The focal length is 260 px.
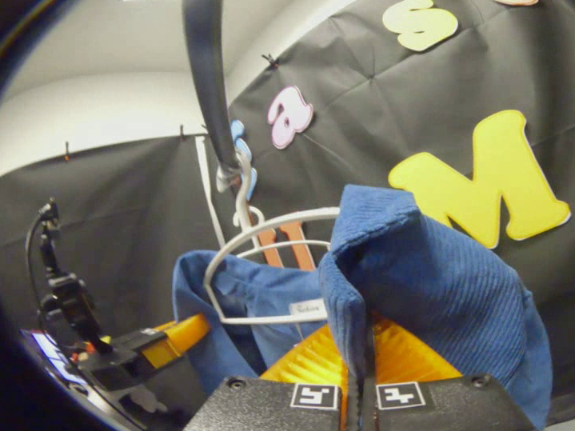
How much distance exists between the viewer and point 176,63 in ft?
5.939

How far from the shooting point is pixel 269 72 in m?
0.946

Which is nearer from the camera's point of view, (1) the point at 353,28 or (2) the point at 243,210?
(2) the point at 243,210

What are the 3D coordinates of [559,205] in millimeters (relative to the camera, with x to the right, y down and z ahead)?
(498, -20, 276)

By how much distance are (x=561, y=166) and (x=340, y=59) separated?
2.399 feet

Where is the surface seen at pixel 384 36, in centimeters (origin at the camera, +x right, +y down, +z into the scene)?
(24.0, -61.8, 55.6)

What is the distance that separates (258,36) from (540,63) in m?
2.012

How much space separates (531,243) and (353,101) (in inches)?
24.85

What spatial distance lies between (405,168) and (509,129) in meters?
0.266

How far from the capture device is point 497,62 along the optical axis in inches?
13.22

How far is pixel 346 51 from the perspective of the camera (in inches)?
26.12

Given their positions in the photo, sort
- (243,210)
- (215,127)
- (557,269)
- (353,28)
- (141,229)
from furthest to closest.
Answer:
1. (141,229)
2. (353,28)
3. (557,269)
4. (243,210)
5. (215,127)

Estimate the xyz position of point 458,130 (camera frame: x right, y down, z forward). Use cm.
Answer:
(36.1, -21.7, 44.0)

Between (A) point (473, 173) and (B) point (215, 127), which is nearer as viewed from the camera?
(B) point (215, 127)

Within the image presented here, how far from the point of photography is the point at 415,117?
52.2cm

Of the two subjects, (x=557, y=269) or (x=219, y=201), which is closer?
(x=557, y=269)

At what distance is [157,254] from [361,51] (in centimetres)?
117.0

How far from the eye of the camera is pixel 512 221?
35.9 cm

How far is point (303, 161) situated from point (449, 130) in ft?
1.548

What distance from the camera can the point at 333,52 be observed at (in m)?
0.702

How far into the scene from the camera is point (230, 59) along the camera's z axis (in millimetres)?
1828

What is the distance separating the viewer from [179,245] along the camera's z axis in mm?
1064

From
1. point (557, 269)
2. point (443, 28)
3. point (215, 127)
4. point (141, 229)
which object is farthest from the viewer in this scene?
point (141, 229)
